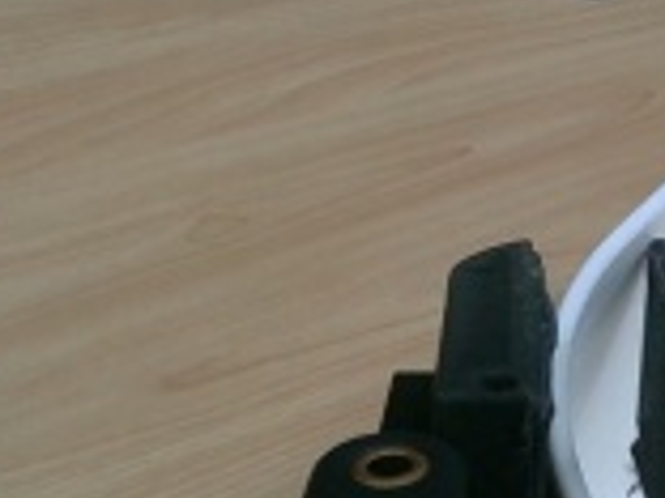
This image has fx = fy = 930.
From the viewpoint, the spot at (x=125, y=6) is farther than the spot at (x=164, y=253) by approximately 4.5 inches.
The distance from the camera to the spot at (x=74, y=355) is 10.9 inches.
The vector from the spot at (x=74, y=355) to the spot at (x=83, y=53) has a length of 6.4 inches.
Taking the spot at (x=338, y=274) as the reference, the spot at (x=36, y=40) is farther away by 3.9 inches.
